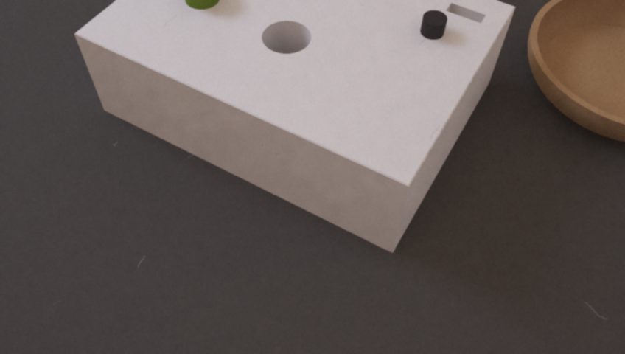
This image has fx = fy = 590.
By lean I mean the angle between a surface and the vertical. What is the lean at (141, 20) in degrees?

90°.

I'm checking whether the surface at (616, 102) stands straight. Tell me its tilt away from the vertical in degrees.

90°.

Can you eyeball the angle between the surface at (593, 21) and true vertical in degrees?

41°.

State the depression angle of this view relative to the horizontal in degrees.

54°.

